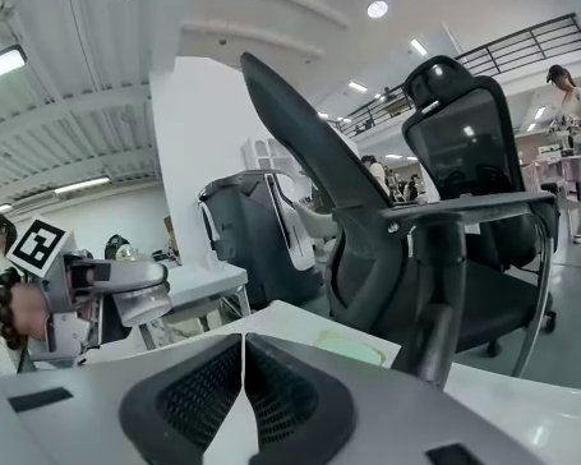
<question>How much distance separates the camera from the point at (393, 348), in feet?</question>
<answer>0.8 feet.</answer>
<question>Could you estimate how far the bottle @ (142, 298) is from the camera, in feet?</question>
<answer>0.6 feet.</answer>
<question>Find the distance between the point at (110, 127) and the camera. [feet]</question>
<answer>5.9 feet.</answer>
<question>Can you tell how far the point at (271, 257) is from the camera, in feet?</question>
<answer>4.2 feet.</answer>
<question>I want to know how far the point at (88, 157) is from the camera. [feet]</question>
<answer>7.0 feet.</answer>
